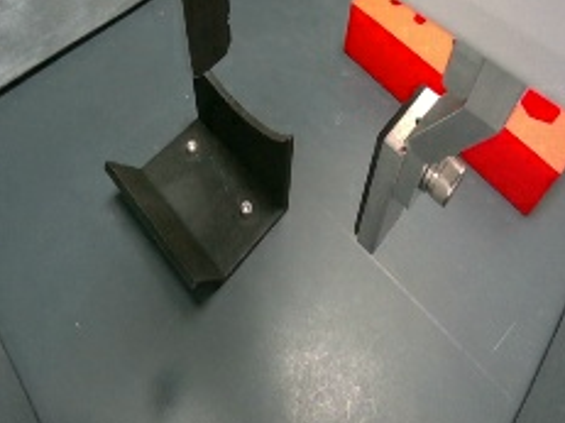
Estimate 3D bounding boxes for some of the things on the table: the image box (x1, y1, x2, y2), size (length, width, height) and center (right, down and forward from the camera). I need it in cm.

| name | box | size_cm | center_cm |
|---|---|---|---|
| black metal bracket | [105, 73, 294, 289] | [11.7, 10.5, 5.9] | [-7.1, -2.1, 32.0] |

